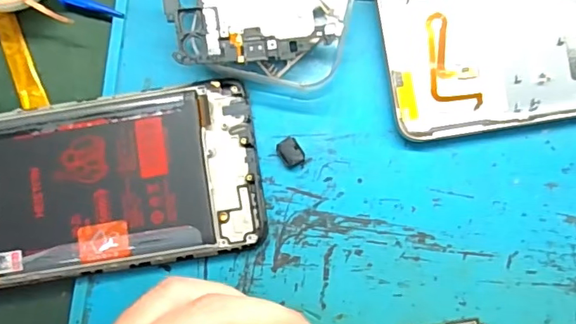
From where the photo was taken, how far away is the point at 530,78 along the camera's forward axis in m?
0.21

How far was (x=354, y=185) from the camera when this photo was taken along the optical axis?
212 mm

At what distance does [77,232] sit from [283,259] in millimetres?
85

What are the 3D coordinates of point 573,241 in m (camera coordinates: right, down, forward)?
(0.117, 0.033, 0.200)

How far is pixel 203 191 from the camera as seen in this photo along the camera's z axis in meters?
0.21

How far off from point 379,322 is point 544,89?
0.391ft

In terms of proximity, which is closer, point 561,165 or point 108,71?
point 561,165

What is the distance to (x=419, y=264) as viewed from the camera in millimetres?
204

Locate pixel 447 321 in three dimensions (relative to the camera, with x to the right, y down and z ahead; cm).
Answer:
(6.5, 6.5, 19.9)

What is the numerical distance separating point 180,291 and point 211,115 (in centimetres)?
7.7

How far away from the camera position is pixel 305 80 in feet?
0.72

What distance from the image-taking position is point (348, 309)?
203 mm

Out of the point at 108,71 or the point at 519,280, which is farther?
the point at 108,71

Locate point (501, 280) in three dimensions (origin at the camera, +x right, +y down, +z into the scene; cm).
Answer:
(8.8, 4.9, 20.1)

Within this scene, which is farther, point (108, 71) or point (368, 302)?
point (108, 71)

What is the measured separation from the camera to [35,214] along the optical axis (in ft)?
0.69

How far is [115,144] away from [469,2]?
161 mm

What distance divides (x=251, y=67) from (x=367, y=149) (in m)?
0.06

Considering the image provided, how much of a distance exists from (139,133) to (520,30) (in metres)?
0.17

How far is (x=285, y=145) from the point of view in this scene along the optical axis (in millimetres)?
214

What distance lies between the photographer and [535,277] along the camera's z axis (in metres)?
0.20
